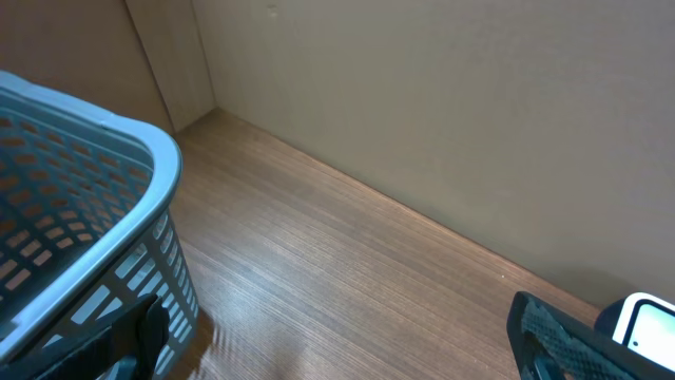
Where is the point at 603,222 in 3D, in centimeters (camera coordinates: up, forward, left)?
(-3.9, 42.5, -33.4)

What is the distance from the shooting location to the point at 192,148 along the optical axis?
26.60 inches

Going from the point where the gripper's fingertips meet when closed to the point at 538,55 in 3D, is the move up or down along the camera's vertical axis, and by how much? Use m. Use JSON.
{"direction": "up", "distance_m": 0.175}

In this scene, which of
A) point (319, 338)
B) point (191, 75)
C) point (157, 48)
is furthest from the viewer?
point (191, 75)

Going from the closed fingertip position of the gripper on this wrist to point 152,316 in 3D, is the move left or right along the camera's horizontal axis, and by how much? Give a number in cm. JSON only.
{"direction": "left", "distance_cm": 4.8}

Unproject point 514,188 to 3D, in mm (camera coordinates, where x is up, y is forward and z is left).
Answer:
(3, 469, -243)

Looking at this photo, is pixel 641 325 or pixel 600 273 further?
pixel 600 273

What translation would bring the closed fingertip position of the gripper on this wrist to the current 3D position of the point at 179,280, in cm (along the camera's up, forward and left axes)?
(-5.5, 24.1, 15.6)

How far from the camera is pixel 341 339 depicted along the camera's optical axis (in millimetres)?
450

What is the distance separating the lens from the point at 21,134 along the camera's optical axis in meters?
0.352

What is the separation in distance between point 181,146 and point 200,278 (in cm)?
30.0

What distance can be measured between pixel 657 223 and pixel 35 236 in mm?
756

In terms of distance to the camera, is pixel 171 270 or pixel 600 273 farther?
pixel 600 273

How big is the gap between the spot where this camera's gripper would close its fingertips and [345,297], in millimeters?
411

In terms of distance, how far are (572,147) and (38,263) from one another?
0.680m

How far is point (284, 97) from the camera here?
61.9 centimetres

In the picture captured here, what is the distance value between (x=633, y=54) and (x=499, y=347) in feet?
1.202

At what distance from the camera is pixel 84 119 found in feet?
0.961

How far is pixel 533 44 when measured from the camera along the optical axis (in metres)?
0.351

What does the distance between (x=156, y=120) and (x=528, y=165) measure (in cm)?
63.7

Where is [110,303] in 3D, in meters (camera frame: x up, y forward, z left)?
(-0.082, 0.246, 0.166)

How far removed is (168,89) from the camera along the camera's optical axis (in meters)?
0.637

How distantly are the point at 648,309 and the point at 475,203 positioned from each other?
0.768 ft

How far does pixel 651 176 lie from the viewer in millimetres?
365

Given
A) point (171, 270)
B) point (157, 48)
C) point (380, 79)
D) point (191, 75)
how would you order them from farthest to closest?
point (191, 75) → point (157, 48) → point (380, 79) → point (171, 270)

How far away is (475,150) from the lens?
0.467 m

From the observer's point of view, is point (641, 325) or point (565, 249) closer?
point (641, 325)
